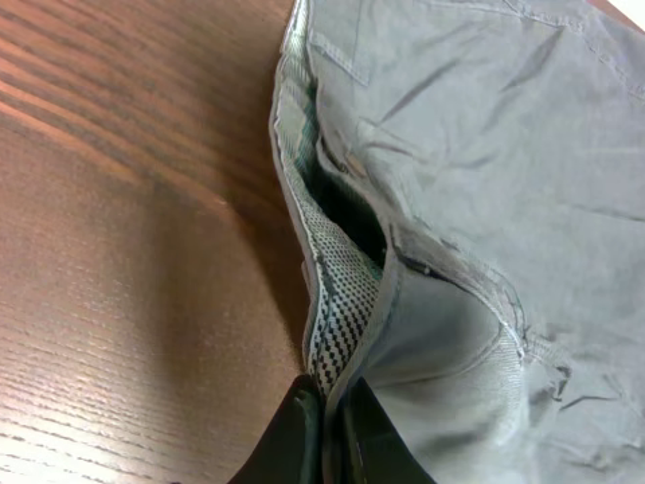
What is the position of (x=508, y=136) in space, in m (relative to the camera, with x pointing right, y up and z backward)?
(0.141, 0.080, -0.327)

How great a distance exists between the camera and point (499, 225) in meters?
0.310

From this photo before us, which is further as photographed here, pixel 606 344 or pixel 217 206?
pixel 606 344

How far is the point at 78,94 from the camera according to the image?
22.4 centimetres

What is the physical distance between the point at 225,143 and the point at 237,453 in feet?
0.557

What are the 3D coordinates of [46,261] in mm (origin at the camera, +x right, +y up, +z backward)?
(-132, -9, -209)

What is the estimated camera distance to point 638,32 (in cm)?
41.3

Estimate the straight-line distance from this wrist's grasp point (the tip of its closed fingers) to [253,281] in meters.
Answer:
0.156

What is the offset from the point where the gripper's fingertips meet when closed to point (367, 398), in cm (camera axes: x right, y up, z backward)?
(0.8, 0.5, 1.4)

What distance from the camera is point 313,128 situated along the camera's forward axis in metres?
0.260

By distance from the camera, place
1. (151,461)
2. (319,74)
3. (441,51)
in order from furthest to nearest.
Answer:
(441,51) → (319,74) → (151,461)

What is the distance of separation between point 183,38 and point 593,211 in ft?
1.080

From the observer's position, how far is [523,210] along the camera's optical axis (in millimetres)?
322

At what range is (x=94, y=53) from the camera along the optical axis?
230 millimetres

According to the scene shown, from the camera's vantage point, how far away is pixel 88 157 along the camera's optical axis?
222mm

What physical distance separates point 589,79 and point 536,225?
0.498 ft

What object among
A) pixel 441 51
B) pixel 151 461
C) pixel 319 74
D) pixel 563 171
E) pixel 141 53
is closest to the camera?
pixel 151 461

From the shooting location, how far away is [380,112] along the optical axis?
28.8 centimetres

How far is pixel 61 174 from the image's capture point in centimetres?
21.6

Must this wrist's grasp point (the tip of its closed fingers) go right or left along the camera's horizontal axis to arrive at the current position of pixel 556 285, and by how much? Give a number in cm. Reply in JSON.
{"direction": "right", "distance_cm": 17.1}

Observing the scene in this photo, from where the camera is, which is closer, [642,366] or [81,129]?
[81,129]

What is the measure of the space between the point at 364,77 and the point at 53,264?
21.2 cm

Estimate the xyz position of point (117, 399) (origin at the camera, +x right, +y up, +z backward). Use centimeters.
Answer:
(-9.9, -7.7, -21.2)

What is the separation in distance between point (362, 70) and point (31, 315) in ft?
0.766

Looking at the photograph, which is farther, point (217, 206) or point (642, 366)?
point (642, 366)

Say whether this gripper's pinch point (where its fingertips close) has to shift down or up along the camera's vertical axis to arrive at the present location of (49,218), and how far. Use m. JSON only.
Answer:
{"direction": "up", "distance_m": 0.045}

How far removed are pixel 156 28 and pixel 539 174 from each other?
0.284m
